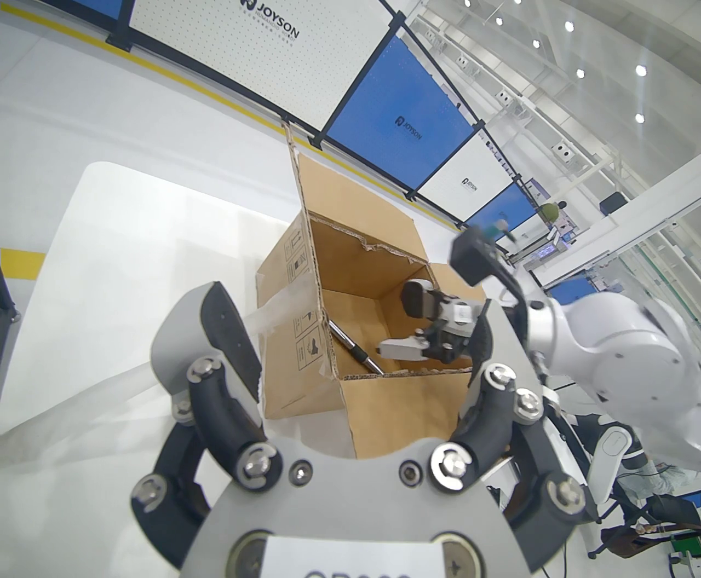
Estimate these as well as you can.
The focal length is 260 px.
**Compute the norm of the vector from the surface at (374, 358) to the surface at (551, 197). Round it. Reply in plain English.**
approx 6.0 m

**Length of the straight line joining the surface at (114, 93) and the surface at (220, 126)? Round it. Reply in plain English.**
Roughly 0.5 m.

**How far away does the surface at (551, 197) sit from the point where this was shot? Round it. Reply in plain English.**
4.9 m, roughly.

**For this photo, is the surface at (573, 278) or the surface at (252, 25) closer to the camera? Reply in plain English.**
It looks like the surface at (252, 25) is nearer.

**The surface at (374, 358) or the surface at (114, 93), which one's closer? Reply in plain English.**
Going with the surface at (374, 358).

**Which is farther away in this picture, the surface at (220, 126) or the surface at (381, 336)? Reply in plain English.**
Farther: the surface at (220, 126)

